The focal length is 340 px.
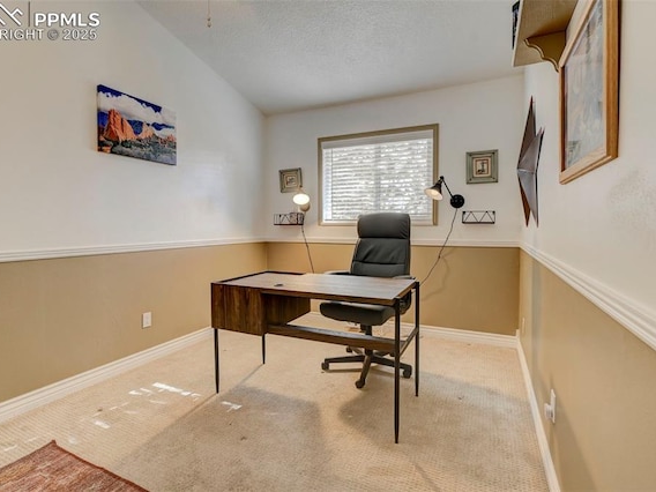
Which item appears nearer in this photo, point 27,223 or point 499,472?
point 499,472

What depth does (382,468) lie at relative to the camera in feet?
5.13

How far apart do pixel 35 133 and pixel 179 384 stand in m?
1.82

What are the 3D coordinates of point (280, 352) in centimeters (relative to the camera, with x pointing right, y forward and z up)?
(-42, 297, -92)

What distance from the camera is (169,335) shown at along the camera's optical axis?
298 cm

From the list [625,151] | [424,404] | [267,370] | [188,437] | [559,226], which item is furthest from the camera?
[267,370]

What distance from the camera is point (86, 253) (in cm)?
232

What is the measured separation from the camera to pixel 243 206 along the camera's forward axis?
12.6 feet

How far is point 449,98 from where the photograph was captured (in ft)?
10.7

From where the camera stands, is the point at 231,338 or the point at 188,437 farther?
the point at 231,338

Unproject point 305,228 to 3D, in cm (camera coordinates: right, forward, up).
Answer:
(-26, 397, 21)

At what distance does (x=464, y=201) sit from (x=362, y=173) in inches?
43.2

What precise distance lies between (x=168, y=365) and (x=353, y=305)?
159 centimetres

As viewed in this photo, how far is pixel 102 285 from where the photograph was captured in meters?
2.45

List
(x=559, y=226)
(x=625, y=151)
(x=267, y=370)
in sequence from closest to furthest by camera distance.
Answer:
1. (x=625, y=151)
2. (x=559, y=226)
3. (x=267, y=370)

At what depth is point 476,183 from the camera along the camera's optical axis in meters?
3.17

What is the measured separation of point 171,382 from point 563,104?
2.72 m

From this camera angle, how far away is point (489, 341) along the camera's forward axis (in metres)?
3.15

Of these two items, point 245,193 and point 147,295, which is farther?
point 245,193

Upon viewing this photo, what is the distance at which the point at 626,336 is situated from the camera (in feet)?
2.44

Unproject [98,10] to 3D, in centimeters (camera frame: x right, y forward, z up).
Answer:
(-158, 234, 161)

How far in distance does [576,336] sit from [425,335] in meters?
2.34

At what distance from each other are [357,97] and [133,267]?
2633 millimetres
